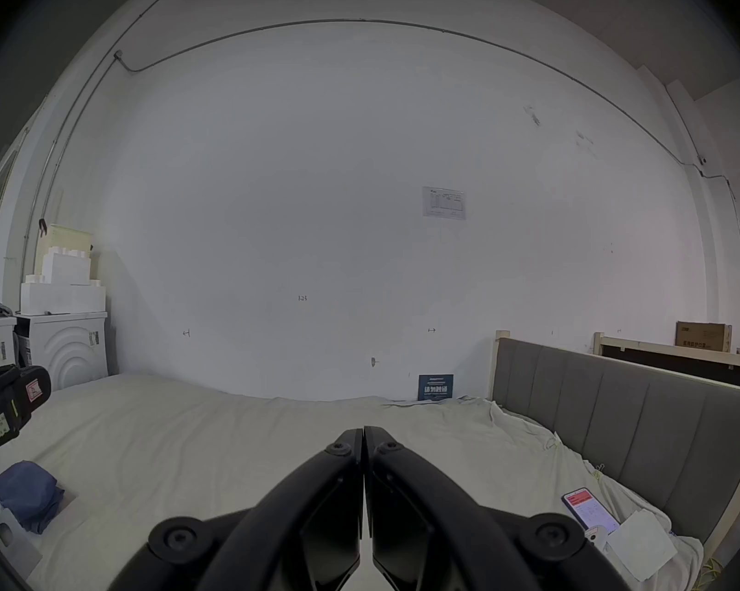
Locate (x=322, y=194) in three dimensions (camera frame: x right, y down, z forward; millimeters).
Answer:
(-230, -492, 1205)

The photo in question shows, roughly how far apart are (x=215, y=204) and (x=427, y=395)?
4.774 feet

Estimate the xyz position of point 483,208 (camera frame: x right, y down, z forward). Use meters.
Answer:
(0.591, -0.465, 1.245)

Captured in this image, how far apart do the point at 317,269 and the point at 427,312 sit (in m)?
0.55

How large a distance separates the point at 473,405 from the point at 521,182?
1235 millimetres

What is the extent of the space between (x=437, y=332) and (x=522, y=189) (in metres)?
0.97

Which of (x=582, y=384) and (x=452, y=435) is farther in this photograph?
(x=452, y=435)

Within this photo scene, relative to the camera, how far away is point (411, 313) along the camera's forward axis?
3.923 ft

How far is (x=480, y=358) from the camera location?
1199 mm

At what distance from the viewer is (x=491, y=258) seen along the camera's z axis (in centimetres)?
123.2

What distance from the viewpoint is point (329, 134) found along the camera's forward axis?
1.22m

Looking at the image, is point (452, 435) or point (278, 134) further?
point (278, 134)

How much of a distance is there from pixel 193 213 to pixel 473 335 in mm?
1591

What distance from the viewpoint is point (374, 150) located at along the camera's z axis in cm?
123.0

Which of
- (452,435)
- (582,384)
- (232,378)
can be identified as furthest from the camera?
(232,378)

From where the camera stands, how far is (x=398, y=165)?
1232 millimetres

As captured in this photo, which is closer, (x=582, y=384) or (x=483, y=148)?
(x=582, y=384)

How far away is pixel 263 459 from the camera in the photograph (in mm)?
560

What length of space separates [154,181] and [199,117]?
0.50m

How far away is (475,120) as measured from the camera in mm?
1277

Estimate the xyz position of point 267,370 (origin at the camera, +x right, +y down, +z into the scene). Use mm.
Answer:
(-488, 352, 1143)

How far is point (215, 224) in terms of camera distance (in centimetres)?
117.2

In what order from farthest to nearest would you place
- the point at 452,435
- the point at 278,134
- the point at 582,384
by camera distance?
the point at 278,134 → the point at 452,435 → the point at 582,384
